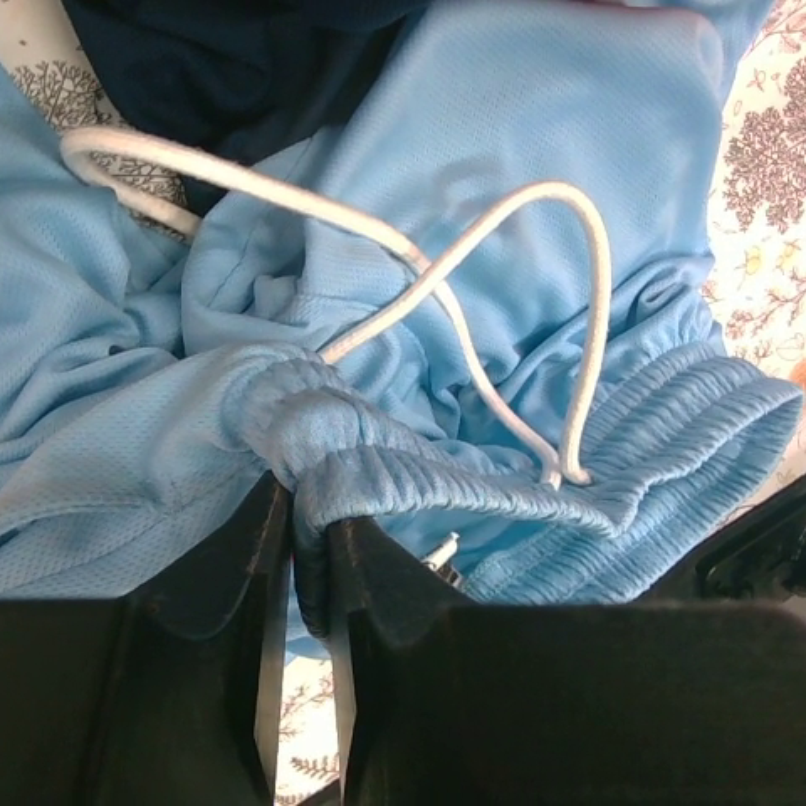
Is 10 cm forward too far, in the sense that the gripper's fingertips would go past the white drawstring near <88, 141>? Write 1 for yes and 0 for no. 1
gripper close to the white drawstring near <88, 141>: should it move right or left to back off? right
